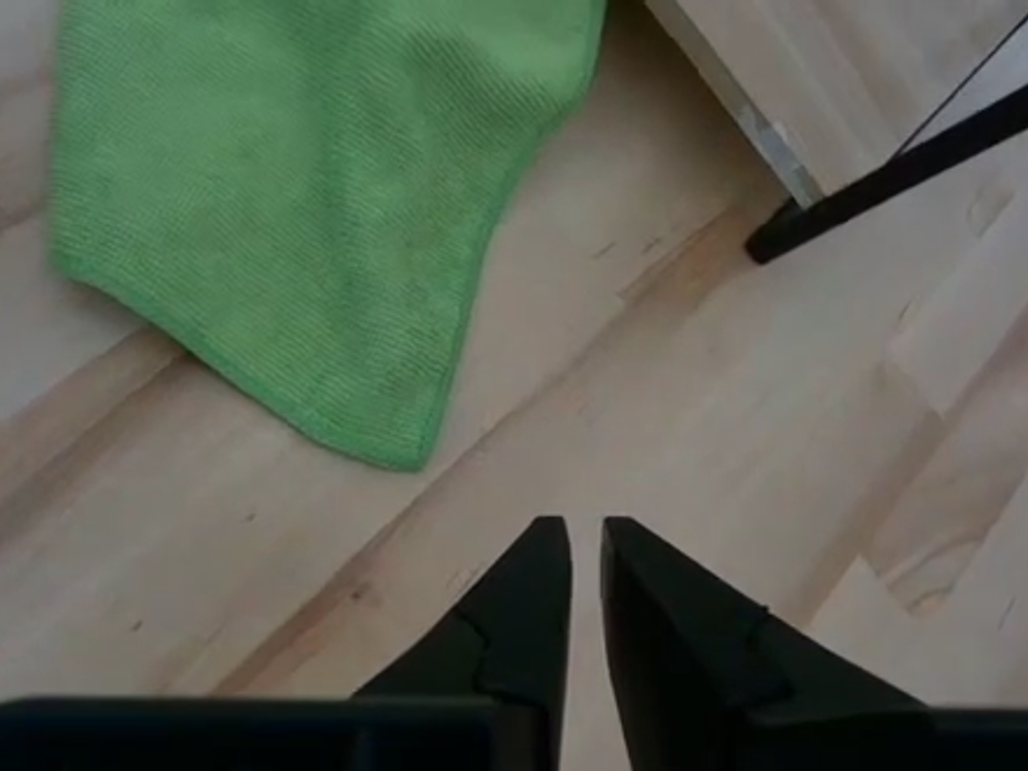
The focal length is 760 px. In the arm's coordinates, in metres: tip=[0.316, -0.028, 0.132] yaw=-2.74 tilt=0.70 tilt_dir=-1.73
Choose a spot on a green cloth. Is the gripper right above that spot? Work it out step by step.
Green cloth: at (304, 213)
Where the gripper would land: (360, 583)
Gap right in the image ≈ -0.028 m
Gap up in the image ≈ 0.114 m
Image right, in the arm's axes = (cos(yaw), sin(yaw)) = (cos(-2.74), sin(-2.74)) = (-0.920, -0.391)
Image up, in the arm's axes = (-sin(yaw), cos(yaw)) = (0.391, -0.920)
Move = gap right * image right + gap up * image up = -0.028 * (-0.920, -0.391) + 0.114 * (0.391, -0.920) = (0.070, -0.094) m
New position = tip + move = (0.316, -0.028) + (0.070, -0.094) = (0.386, -0.122) m
Distance to move = sqrt(0.070^2 + (-0.094)^2) = 0.117 m
Lined up (within 0.02 m)? 0.117 >= 0.02, so no
